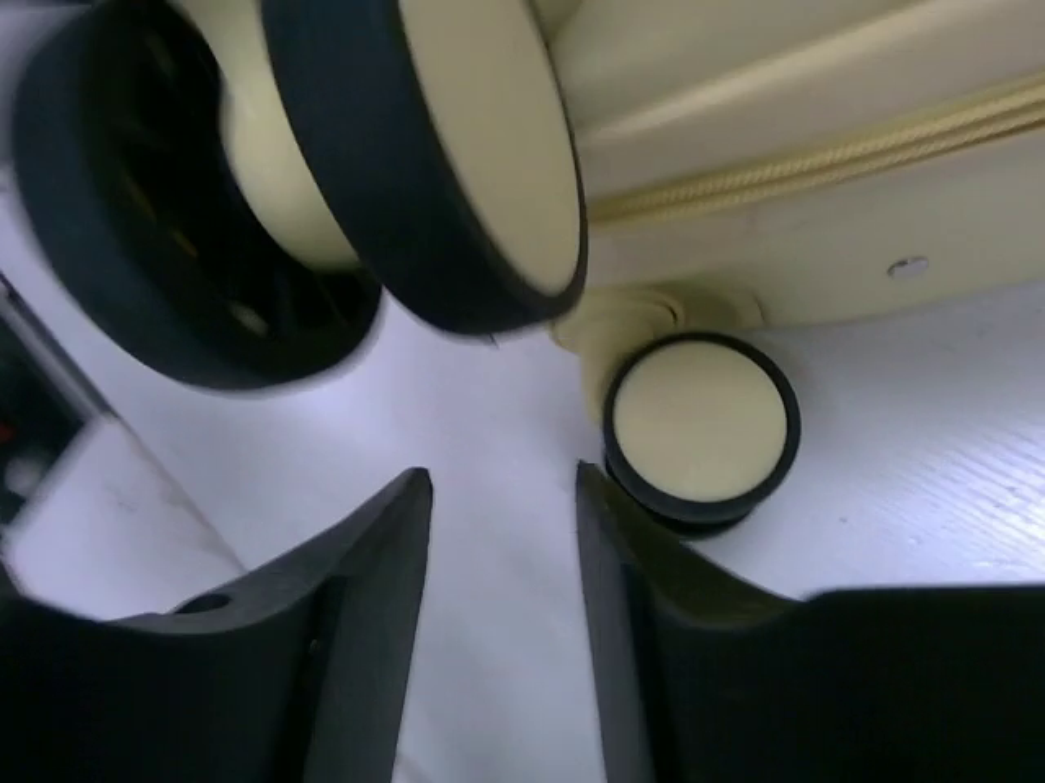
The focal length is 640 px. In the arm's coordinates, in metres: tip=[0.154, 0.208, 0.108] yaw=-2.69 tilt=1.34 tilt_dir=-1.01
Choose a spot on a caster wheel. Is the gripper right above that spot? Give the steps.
Caster wheel: pixel (100, 142)
Going straight down, the gripper lands at: (501, 472)
Error right in the image ≈ 0.000 m
Error up in the image ≈ 0.008 m
Image right, in the arm's axes = (cos(yaw), sin(yaw)) = (cos(-2.69), sin(-2.69)) = (-0.900, -0.436)
Image up, in the arm's axes = (-sin(yaw), cos(yaw)) = (0.436, -0.900)
Move = error right × image right + error up × image up = 0.000 × (-0.900, -0.436) + 0.008 × (0.436, -0.900) = (0.003, -0.007) m
Target = tip + move = (0.154, 0.208) + (0.003, -0.007) = (0.157, 0.201) m
Length of the move = √(0.003² + (-0.007)²) = 0.008 m
Lined up (within 0.02 m)? 0.008 < 0.02, so yes
